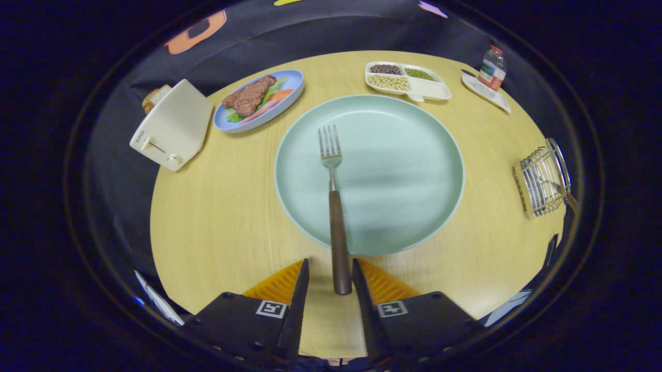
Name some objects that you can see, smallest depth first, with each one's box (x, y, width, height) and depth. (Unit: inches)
- light green plate: [274, 95, 191, 160]; 6.8 in
- fork with brown handle: [318, 125, 34, 170]; 7.6 in
- white divided tray: [365, 61, 87, 41]; 8.1 in
- brown meat steak: [231, 75, 45, 42]; 9.4 in
- green lettuce leaf: [225, 77, 63, 45]; 9.9 in
- blue oval plate: [214, 70, 90, 63]; 10.2 in

